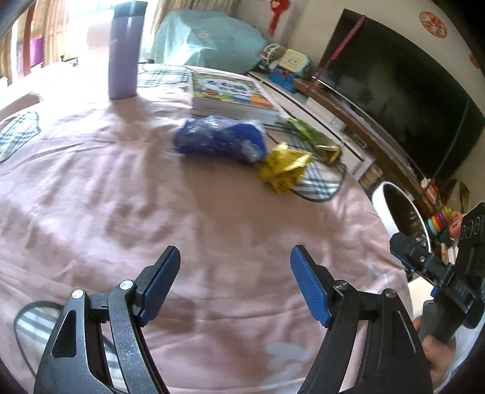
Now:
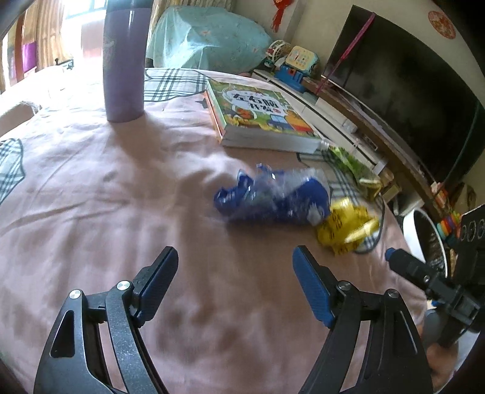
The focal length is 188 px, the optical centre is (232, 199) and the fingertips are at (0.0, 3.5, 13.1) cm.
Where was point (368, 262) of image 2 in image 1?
[318, 208]
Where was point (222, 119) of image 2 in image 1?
[192, 95]
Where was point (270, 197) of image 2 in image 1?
[207, 129]
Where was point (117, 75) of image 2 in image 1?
[118, 65]
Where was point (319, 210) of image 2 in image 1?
[255, 146]
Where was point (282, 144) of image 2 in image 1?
[242, 114]
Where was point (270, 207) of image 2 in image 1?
[206, 136]
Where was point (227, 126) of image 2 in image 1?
[194, 99]
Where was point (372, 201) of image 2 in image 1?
[332, 165]
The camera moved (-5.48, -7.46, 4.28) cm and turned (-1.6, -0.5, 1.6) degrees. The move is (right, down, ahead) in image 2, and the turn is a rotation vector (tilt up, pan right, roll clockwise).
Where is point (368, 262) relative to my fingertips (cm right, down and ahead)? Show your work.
In image 1: (318, 208)
Lens distortion: too large to triangulate
Depth by eye ≈ 17.7 cm
Right of the camera ≈ 16.6 cm
Down from the camera ≈ 7.7 cm
From the fingertips = (right, down, depth) - fingertips = (16.6, 7.7, 17.7) - (0.0, 3.5, 13.1) = (16.6, 4.2, 4.6) cm
Would closing now pinch that exact spot? no
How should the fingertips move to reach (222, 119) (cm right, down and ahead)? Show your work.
In image 1: (192, 95)
Lens distortion: too large to triangulate
Depth by eye ≈ 21.7 cm
Right of the camera ≈ -1.3 cm
Down from the camera ≈ -9.8 cm
From the fingertips = (right, down, depth) - fingertips = (-1.3, -9.8, 21.7) - (0.0, 3.5, 13.1) = (-1.3, -13.3, 8.6) cm
Would closing now pinch that exact spot? no
